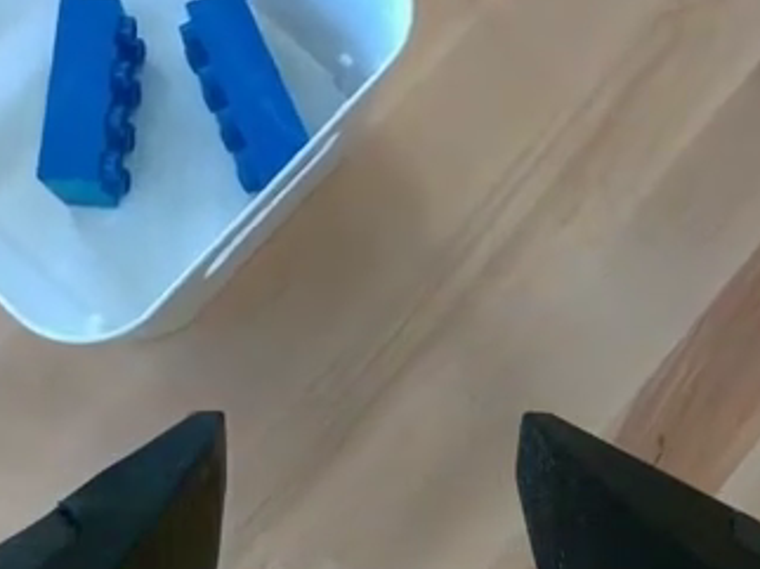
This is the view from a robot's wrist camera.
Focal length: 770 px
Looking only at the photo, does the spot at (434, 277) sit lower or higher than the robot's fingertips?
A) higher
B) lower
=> A
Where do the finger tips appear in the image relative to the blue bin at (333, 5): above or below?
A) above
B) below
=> B
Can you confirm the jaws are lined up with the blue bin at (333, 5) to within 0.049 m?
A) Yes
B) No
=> B
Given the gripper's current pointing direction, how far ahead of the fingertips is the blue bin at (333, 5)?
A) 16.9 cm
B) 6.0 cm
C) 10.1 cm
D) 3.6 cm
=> A
